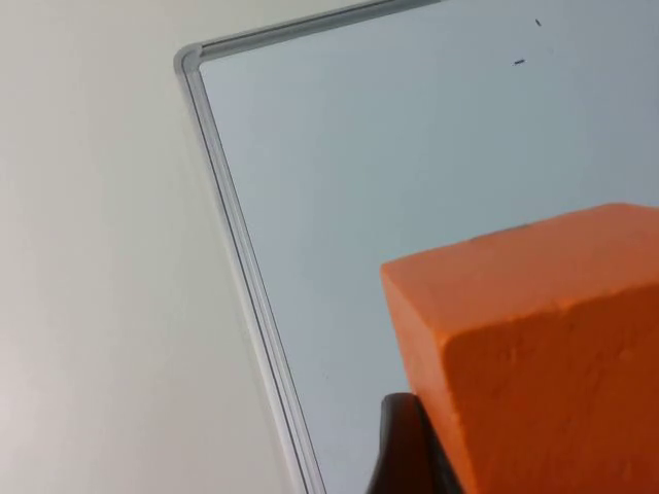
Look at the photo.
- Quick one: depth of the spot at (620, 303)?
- ~8.0 cm
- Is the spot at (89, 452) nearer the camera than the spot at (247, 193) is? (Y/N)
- Y
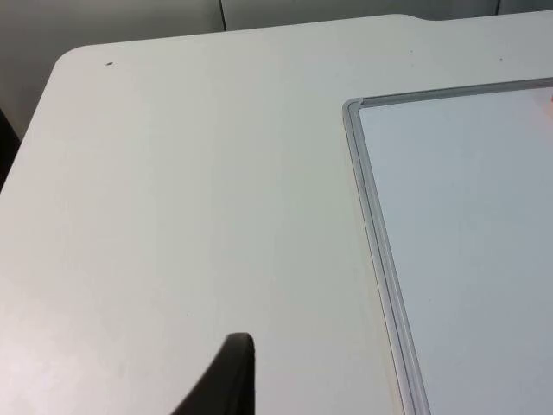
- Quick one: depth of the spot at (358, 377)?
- ~39.8 cm
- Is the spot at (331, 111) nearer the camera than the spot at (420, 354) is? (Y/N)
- N
